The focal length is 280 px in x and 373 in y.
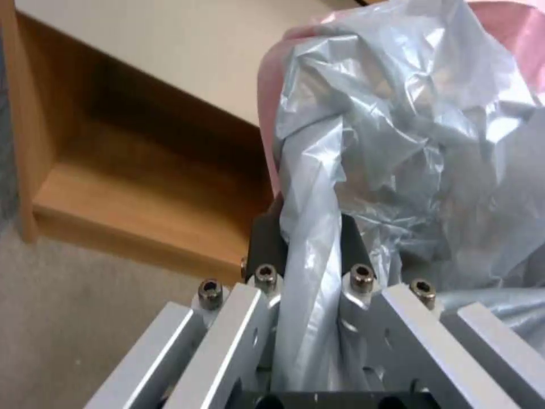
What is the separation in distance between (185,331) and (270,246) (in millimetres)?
44

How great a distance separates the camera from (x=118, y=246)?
45.4cm

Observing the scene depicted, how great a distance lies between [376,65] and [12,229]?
545 mm

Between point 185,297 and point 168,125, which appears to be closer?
point 185,297

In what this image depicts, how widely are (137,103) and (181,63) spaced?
14.44 inches

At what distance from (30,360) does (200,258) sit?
0.236 m

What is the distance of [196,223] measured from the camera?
50.2cm

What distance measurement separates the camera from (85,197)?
1.409ft

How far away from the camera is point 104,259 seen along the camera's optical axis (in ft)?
1.496

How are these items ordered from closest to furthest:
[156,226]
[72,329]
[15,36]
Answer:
1. [15,36]
2. [72,329]
3. [156,226]

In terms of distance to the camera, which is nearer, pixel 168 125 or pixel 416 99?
pixel 416 99

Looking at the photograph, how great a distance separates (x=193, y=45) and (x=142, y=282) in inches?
12.28

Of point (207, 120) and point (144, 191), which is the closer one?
point (144, 191)

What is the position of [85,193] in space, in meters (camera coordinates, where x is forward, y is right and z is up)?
(0.433, -0.294, 0.014)

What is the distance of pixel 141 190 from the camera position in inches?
19.14

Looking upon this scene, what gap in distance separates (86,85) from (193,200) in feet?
0.789

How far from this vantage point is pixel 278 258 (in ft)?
0.360

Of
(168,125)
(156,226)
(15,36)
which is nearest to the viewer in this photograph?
(15,36)

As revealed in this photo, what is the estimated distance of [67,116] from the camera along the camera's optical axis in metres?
0.442

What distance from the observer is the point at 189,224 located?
1.623 ft

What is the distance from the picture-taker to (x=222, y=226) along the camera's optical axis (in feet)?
1.728

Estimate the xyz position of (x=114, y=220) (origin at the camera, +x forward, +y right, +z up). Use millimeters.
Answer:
(431, -247, -19)

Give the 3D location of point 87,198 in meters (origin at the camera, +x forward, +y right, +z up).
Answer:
(0.430, -0.289, 0.008)
